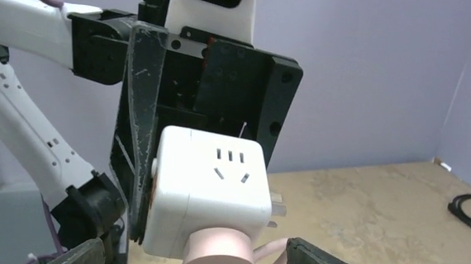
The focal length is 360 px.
Centering the tool tip on the plug at 209,215 calls for a sideways translation of 6mm to the right.
The forward distance from the fingertips along the approach axis to the plug at 209,215 is 19mm.
